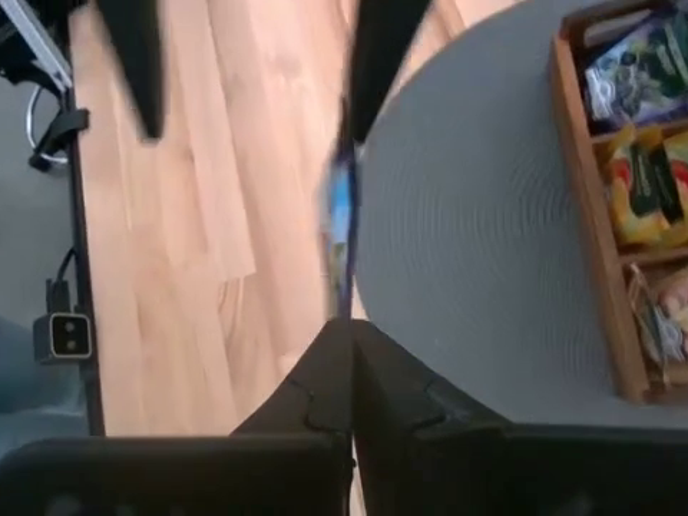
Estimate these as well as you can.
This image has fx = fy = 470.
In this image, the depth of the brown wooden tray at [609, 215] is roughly 29.7 cm.
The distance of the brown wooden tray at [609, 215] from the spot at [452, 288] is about 11.3 cm.
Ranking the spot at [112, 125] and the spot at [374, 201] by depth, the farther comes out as the spot at [112, 125].
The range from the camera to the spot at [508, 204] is 36.0 cm.
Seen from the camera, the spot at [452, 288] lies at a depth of 36.0 cm.
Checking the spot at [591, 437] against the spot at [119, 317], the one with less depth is the spot at [591, 437].
